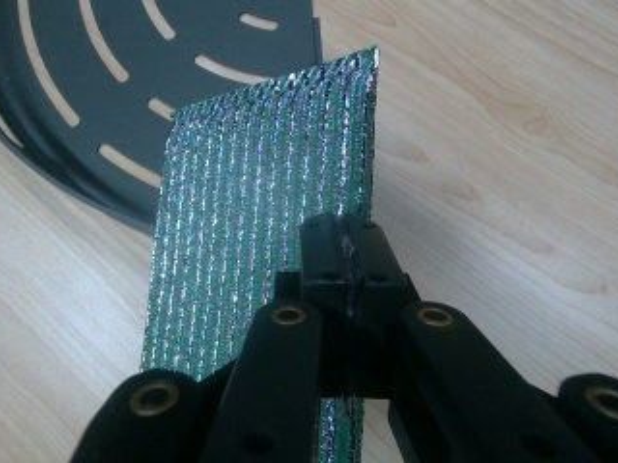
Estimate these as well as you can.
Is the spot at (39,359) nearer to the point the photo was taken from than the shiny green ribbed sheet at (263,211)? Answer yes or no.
no
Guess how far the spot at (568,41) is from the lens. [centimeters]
Looks like 26.3 cm.
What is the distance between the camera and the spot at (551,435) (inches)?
2.0 in from the camera.
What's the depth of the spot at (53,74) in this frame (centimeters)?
About 25.4 cm from the camera.
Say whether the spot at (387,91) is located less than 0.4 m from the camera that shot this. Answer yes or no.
yes
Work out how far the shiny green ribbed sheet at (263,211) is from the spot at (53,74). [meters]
0.208 m
